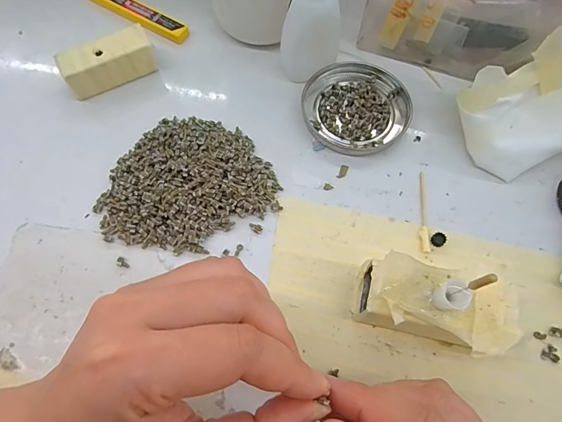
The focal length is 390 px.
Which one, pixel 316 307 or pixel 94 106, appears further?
pixel 94 106

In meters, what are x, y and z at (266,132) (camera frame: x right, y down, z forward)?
(-0.010, -0.057, 0.285)

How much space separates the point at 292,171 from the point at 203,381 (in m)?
0.174

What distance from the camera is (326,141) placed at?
281mm

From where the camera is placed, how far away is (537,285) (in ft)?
0.789

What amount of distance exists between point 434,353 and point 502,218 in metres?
0.105

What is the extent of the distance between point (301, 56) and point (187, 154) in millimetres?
110

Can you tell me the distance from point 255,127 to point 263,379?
19.6 centimetres

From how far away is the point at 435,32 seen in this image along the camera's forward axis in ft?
0.935

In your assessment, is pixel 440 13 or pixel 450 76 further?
pixel 450 76

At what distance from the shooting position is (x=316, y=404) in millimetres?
147

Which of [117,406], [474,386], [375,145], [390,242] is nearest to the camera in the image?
[117,406]

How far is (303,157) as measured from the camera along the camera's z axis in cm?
27.6

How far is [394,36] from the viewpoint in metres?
0.301

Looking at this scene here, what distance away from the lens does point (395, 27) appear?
0.971ft

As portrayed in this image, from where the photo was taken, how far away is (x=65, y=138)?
0.281 metres

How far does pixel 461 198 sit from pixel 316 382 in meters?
0.179

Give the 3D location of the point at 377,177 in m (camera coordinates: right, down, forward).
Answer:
(0.067, -0.023, 0.272)

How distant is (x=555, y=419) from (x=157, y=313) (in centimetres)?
22.3

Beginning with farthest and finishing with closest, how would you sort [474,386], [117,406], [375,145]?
1. [375,145]
2. [474,386]
3. [117,406]

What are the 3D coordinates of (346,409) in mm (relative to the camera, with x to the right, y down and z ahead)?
(25, 76, 149)

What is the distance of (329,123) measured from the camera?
0.286m

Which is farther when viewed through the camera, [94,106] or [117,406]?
[94,106]
